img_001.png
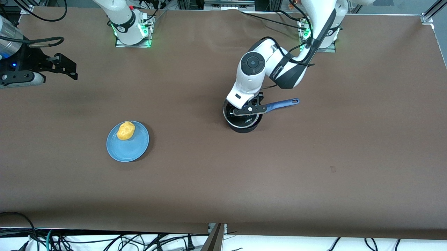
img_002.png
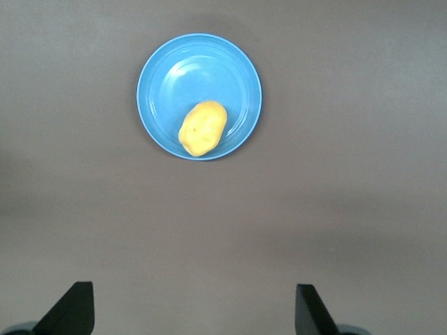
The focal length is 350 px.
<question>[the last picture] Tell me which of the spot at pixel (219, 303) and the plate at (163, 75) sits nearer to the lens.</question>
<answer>The plate at (163, 75).</answer>
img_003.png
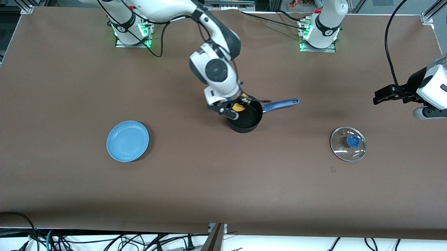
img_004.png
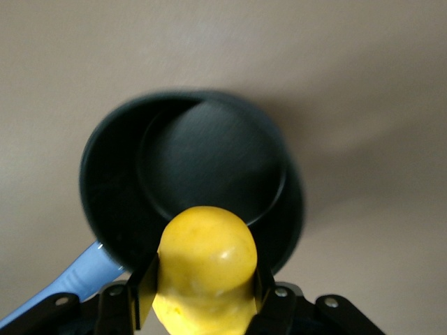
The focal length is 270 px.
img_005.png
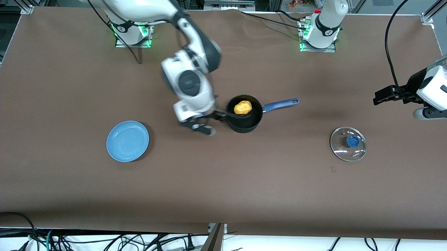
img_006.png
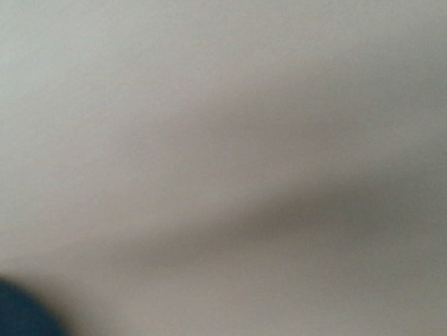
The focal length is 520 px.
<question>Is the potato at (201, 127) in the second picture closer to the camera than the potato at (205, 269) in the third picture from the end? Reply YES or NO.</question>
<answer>NO.</answer>
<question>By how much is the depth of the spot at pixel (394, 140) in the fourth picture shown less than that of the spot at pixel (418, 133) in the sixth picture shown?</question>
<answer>9.6 centimetres.</answer>
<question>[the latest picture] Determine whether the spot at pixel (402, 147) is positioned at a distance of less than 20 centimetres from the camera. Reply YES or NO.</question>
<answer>NO.</answer>
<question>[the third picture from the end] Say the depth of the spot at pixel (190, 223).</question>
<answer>Roughly 14.8 centimetres.</answer>
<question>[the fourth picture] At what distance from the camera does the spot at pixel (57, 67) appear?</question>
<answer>Roughly 27.0 centimetres.</answer>
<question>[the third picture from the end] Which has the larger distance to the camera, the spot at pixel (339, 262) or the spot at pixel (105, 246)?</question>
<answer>The spot at pixel (339, 262).</answer>
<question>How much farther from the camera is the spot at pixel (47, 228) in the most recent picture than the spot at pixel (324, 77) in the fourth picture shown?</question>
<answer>9.9 centimetres.</answer>
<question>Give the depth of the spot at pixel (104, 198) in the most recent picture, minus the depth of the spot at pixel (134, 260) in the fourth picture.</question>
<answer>10.4 centimetres.</answer>
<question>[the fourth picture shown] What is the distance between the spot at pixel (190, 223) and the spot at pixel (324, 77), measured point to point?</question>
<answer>Roughly 17.5 centimetres.</answer>
